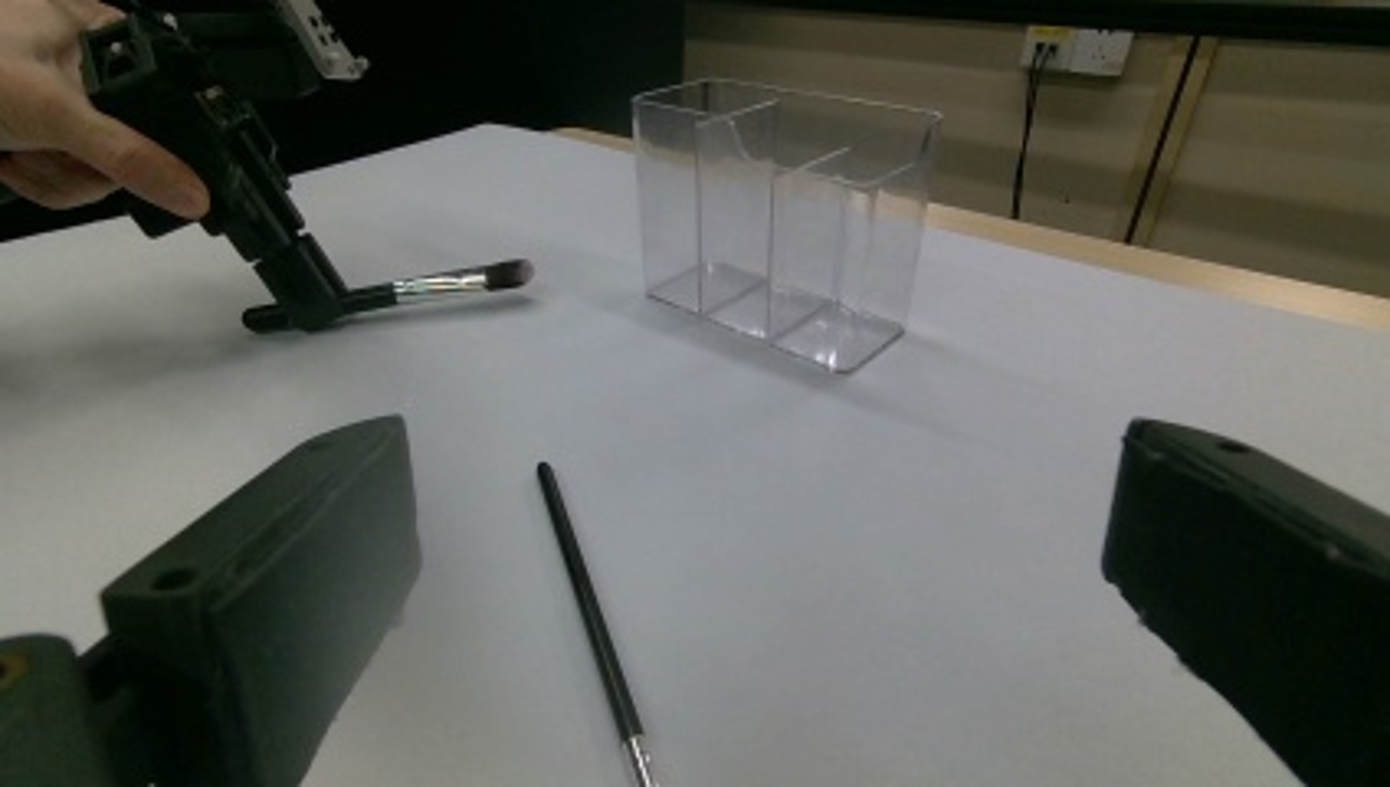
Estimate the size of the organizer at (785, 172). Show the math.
True size ~ 13.2 cm
Opposite edges: (641, 204), (920, 246)
Size in the image = sqrt((920 - 641)**2 + (246 - 204)**2) = 282 px
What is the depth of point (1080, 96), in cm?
129.1
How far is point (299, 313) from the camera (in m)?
0.339
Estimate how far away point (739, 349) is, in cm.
33.4
